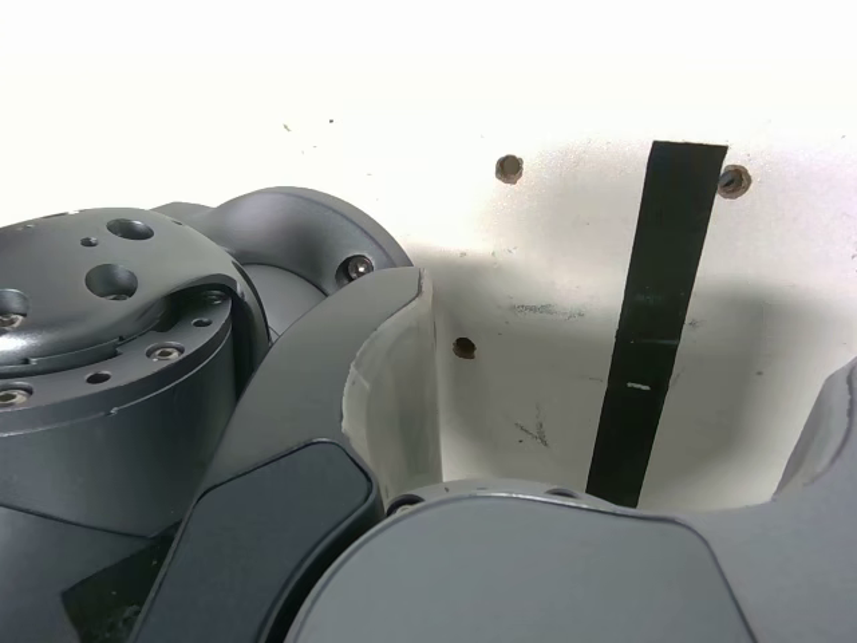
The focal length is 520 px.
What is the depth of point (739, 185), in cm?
14.8
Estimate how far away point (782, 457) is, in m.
0.178
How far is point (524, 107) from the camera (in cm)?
15.6
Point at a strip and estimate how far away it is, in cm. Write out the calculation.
Position in the image: (656, 322)
Edges: (620, 314), (682, 327)
Apparent size = sqrt((682 - 620)^2 + (327 - 314)^2) = 63 px
Physical size: about 2.0 cm
Distance from the camera = focal length * physical size / apparent size = 520 * 2.0 / 63 = 16.5 cm
